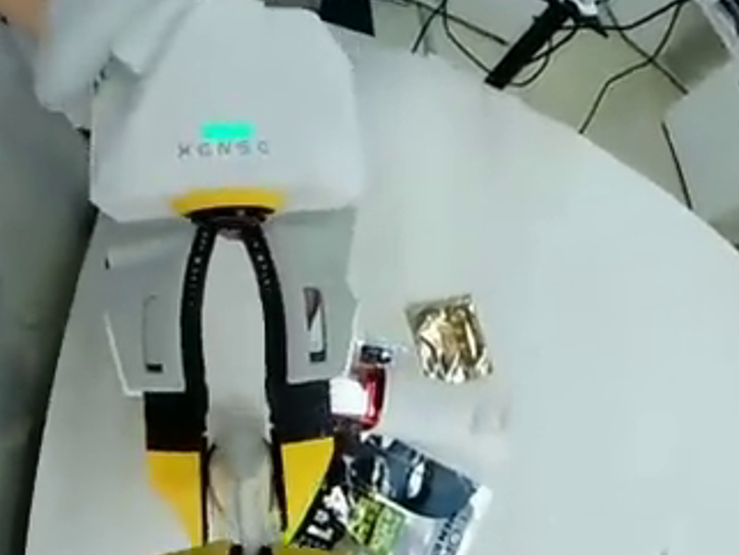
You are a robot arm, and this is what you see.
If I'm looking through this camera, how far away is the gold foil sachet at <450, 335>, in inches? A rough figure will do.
14 inches
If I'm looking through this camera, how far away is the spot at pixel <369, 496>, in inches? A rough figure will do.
11 inches
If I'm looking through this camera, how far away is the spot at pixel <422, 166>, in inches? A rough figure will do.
16 inches
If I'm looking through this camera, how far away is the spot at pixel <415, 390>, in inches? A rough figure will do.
12 inches
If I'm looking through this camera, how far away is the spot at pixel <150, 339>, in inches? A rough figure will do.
6 inches
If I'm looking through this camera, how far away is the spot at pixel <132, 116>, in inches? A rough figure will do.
4 inches
